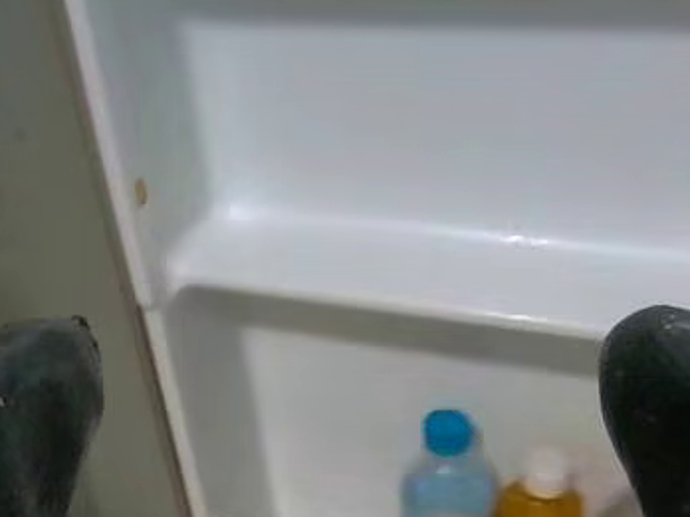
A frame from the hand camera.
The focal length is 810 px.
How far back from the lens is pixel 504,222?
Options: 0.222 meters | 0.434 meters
0.434 meters
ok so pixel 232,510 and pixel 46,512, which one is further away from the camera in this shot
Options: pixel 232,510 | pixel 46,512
pixel 232,510
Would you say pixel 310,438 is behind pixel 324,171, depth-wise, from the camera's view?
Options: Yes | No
Yes
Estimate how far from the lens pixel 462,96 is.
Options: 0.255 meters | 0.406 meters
0.406 meters
